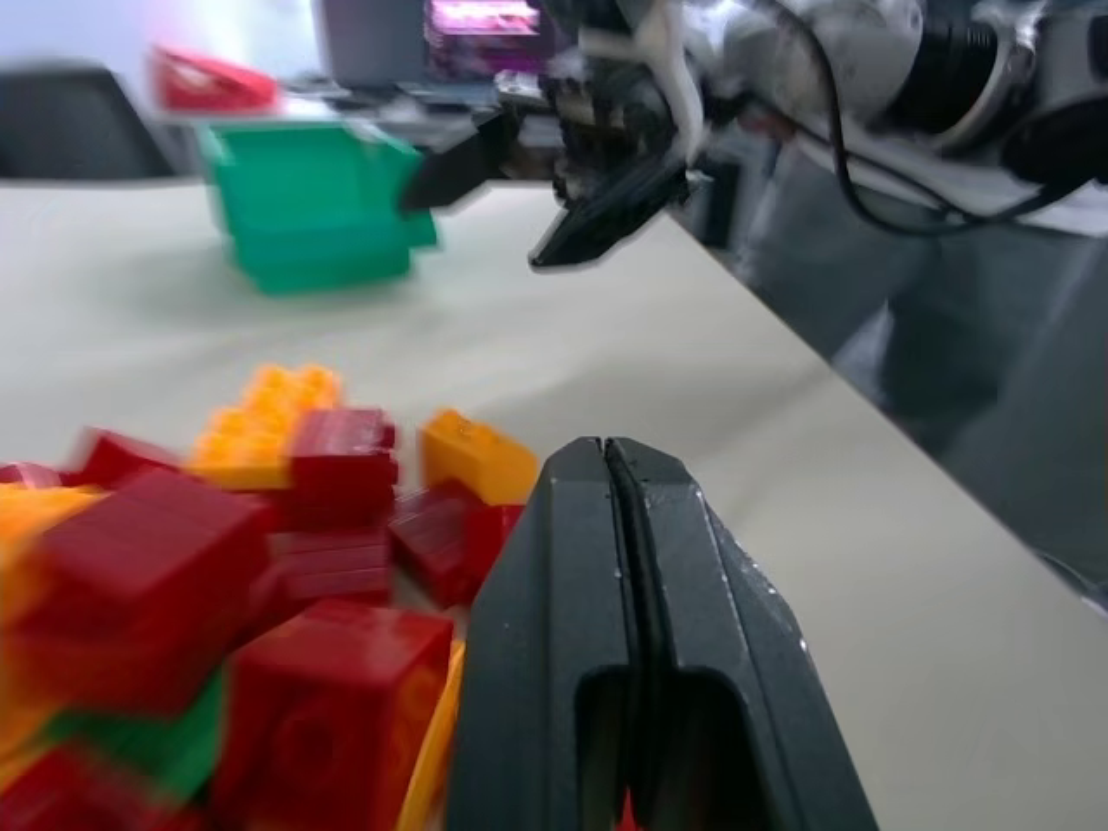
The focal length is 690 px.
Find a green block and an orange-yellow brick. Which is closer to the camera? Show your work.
Green block: pixel (175, 753), depth ≈ 13.5 cm
Orange-yellow brick: pixel (468, 450), depth ≈ 23.4 cm
Depths: 13.5 < 23.4
Closer to the camera: green block
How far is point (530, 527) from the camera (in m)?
0.074
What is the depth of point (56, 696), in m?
0.140
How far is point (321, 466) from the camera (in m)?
0.217
